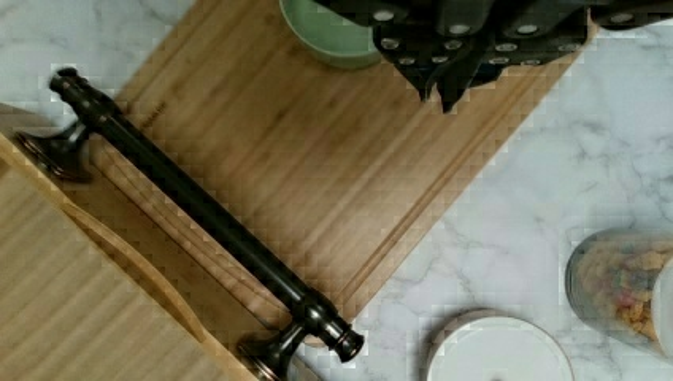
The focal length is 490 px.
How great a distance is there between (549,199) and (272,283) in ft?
0.852

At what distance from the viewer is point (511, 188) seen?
0.447 metres

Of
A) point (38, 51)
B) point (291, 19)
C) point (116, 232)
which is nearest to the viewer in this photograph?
point (116, 232)

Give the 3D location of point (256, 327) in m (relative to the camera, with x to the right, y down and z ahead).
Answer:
(-0.074, 0.119, 0.412)

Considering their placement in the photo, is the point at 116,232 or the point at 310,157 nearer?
the point at 116,232

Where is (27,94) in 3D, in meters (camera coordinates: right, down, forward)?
(-0.303, -0.088, 0.469)

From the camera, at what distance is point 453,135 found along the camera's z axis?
1.428 ft

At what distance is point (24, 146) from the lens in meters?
0.355

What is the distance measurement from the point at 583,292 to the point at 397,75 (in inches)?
9.58

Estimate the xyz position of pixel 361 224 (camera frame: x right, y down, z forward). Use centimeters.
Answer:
(1.5, 3.5, 43.6)

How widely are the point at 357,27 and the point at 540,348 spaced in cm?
31.1

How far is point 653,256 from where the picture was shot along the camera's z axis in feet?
1.081

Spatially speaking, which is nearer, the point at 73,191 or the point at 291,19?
the point at 73,191

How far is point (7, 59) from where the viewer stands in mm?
473

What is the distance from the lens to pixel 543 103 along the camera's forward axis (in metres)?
0.448

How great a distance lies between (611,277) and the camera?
367 mm

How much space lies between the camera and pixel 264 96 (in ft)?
1.460

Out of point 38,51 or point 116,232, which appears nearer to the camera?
point 116,232

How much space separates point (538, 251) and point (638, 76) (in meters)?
0.184

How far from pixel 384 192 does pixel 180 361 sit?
0.743 feet

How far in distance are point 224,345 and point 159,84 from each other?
247 mm

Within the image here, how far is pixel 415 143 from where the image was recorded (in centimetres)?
43.6

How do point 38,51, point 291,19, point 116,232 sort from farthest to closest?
point 38,51, point 291,19, point 116,232
